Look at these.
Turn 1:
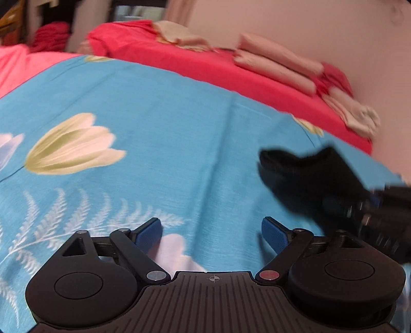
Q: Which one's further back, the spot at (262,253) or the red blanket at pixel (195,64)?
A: red blanket at pixel (195,64)
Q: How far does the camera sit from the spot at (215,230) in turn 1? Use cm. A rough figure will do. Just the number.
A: 18
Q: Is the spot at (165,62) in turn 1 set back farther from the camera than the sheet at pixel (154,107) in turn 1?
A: yes
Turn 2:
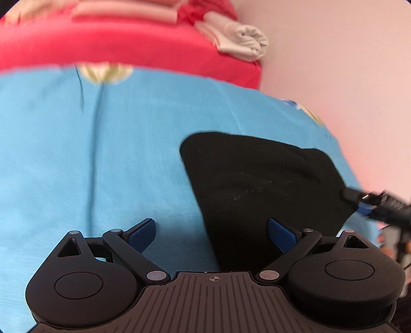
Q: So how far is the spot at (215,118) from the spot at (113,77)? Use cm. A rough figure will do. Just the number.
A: 19
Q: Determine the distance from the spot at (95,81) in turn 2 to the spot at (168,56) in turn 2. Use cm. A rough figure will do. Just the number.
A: 51
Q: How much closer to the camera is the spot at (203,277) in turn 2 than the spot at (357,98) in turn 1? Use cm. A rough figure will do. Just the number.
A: 104
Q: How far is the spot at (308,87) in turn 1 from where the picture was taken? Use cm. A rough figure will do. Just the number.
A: 88
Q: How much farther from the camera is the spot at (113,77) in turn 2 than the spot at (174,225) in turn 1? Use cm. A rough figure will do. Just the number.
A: 9
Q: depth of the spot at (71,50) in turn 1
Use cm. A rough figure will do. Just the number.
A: 119
